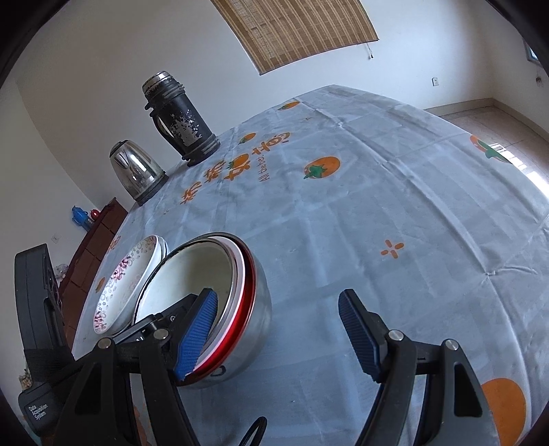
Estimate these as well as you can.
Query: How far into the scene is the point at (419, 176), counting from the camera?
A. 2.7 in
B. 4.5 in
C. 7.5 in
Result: C. 7.5 in
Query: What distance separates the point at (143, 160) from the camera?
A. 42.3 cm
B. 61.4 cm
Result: B. 61.4 cm
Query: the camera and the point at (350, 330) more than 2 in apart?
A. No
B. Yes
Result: B. Yes
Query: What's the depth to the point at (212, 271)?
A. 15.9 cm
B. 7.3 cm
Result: A. 15.9 cm
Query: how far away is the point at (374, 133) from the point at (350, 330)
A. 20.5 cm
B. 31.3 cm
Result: B. 31.3 cm
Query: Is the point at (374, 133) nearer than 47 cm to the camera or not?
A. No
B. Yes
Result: B. Yes
